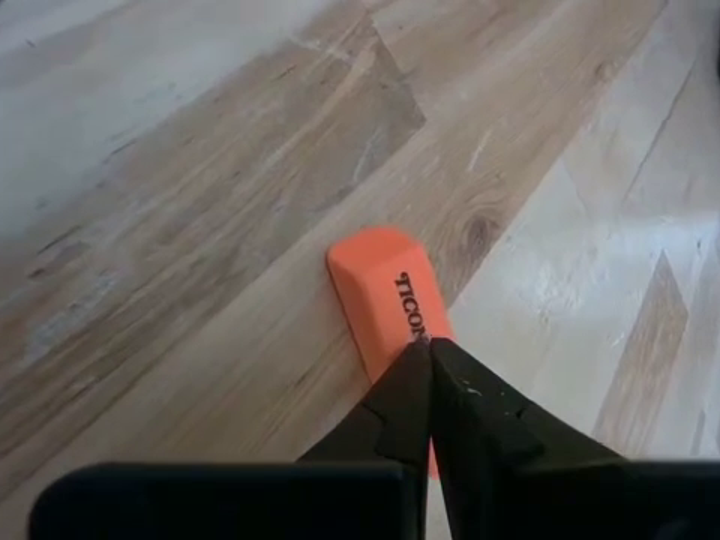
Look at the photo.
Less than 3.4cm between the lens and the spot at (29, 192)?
No.
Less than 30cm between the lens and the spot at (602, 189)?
Yes.
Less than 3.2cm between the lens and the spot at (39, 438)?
No.
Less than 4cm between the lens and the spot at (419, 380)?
No.
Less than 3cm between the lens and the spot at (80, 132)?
No.
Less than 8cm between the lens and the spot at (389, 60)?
No.
